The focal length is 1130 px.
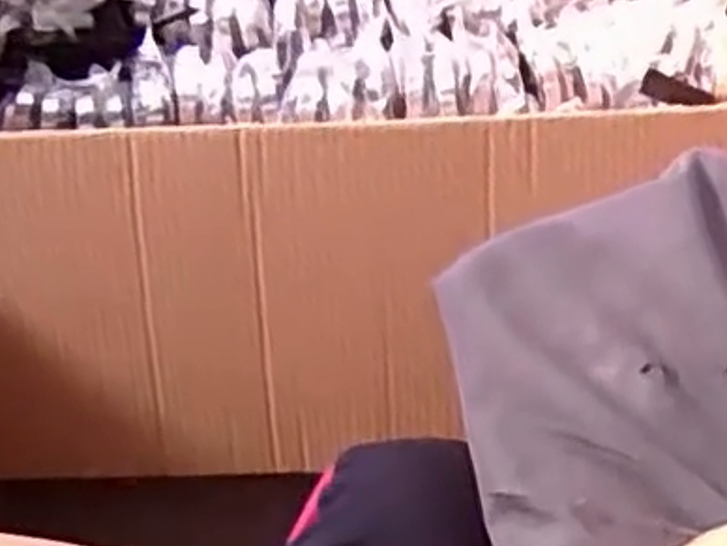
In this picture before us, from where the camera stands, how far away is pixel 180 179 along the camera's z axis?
0.655 m

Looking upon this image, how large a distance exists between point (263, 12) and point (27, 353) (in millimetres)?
396

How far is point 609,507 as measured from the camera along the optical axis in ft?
1.258

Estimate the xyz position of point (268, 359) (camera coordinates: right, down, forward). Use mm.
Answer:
(-56, 51, 678)

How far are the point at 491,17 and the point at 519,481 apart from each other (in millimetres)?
608

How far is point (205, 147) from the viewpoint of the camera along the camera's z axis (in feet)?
2.136

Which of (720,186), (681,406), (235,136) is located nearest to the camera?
(681,406)

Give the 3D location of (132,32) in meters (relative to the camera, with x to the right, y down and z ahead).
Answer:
(-0.189, -0.197, 0.923)

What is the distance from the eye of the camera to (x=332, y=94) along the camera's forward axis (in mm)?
881

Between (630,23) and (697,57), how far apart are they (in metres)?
0.065

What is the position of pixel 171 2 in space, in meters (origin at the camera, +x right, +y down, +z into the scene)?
(-0.162, -0.228, 0.950)

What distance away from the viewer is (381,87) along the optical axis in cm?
88.7

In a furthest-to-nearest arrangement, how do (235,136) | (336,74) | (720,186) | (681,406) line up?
(336,74) → (235,136) → (720,186) → (681,406)

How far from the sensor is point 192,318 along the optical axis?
2.207 ft

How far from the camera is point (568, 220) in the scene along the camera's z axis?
1.482 feet

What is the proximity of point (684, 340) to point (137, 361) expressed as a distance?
36.7 cm

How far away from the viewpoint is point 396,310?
2.212 feet

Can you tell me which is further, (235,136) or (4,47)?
(4,47)

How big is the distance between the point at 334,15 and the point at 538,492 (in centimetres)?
65.1

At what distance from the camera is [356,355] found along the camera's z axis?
0.678m

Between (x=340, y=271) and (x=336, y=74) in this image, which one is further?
(x=336, y=74)

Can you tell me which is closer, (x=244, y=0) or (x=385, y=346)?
(x=385, y=346)

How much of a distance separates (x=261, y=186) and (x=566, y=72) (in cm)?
34.0
